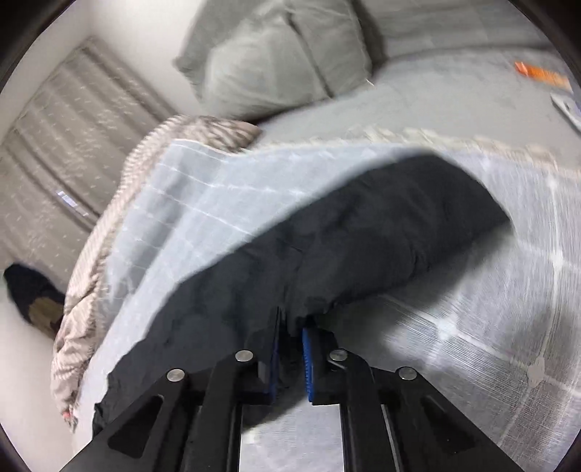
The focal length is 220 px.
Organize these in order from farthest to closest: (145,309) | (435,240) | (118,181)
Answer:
1. (118,181)
2. (145,309)
3. (435,240)

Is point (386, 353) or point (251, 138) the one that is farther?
point (251, 138)

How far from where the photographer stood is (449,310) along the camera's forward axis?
10.4 centimetres

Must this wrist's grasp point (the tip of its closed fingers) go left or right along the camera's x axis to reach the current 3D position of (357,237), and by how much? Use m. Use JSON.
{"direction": "right", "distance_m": 0.038}

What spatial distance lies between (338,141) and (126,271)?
24.25 inches

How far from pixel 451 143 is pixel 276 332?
9.31 inches

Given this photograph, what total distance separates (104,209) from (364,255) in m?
2.15

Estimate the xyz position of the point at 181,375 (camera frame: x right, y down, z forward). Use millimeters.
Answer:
(-40, 43, 67)

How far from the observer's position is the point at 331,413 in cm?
11.1

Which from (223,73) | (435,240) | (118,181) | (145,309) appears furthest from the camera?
(118,181)

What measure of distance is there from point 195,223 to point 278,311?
0.40 metres

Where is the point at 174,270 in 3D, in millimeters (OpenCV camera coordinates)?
(-221, 24, 386)

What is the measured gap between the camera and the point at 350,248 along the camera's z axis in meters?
0.12

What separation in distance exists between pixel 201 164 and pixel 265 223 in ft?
1.28

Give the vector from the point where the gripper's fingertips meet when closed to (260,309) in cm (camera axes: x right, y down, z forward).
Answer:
(-2.3, 0.2, 3.3)

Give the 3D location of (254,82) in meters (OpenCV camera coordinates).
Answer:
(-0.102, -0.485, 0.485)

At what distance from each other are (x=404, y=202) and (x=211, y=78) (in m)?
0.80

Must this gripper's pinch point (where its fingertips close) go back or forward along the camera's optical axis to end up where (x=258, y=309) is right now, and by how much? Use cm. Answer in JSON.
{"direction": "forward", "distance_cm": 3.4}

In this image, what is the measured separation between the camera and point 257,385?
2.75 inches

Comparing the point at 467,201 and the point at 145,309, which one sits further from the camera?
the point at 145,309

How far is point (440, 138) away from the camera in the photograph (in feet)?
0.58

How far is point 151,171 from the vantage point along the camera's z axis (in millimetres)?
559

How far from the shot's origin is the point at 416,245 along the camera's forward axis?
0.372 feet

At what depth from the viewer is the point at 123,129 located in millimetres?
1300

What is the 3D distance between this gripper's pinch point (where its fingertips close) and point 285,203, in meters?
0.17

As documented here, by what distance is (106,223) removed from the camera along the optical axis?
1.816ft
